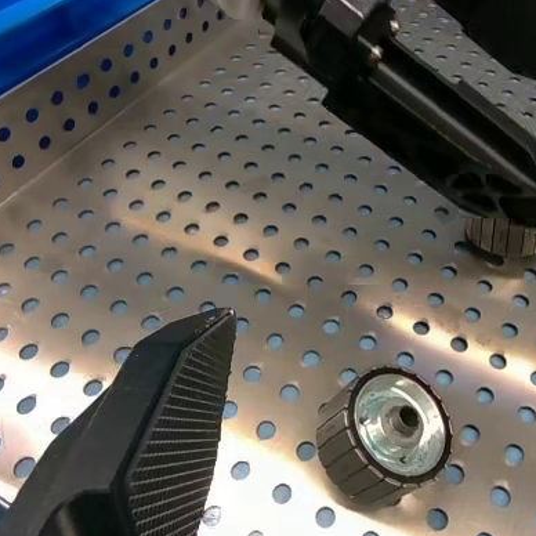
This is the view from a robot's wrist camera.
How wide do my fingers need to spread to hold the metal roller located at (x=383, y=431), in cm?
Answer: 4.1 centimeters.
